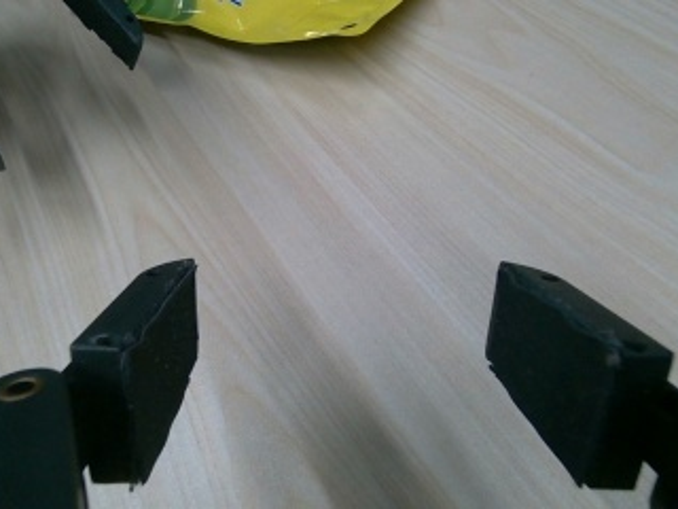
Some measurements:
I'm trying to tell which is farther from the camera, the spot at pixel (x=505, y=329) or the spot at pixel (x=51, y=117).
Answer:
spot at pixel (x=51, y=117)
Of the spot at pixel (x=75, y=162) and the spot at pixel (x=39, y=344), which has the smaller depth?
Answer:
spot at pixel (x=39, y=344)
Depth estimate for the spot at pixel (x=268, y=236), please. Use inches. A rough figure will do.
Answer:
7
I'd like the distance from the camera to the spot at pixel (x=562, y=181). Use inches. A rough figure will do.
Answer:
7
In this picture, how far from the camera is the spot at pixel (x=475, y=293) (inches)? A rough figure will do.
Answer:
6
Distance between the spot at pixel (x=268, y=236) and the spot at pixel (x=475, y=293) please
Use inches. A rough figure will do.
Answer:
3
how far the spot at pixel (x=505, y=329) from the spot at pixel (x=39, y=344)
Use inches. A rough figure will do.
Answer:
6
